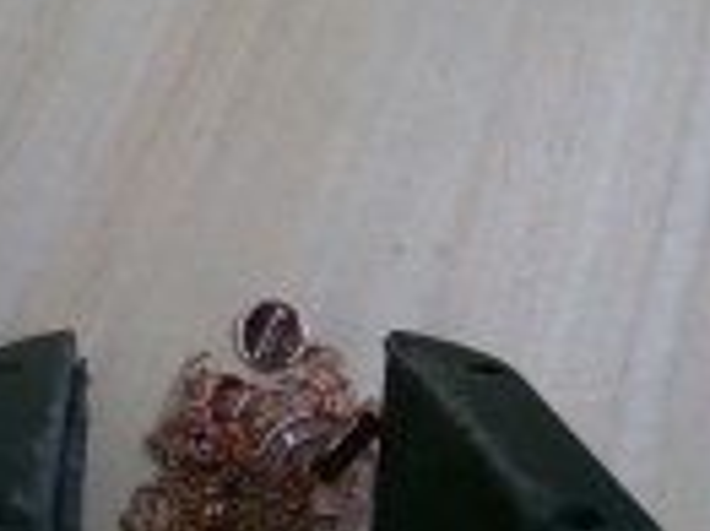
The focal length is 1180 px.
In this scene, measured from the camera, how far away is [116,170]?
0.392ft

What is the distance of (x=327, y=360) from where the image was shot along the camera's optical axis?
12.0cm

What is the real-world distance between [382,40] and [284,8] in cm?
1.1

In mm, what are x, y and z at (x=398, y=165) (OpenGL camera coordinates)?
(4, 10, -129)

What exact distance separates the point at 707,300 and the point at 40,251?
7.1 cm

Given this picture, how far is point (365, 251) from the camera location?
0.12 m

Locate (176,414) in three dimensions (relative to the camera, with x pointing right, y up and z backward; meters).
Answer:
(-0.018, -0.015, -0.114)

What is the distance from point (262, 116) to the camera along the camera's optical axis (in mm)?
126

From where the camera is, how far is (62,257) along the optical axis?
11.5cm

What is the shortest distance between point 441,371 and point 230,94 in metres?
0.05

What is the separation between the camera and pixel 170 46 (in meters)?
0.12

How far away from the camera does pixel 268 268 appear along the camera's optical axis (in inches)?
4.77

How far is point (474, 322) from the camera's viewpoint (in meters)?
0.13

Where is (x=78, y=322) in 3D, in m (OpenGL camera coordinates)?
(-0.027, -0.006, -0.114)

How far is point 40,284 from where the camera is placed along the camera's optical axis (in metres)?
0.11

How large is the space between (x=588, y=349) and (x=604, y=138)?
0.02 metres
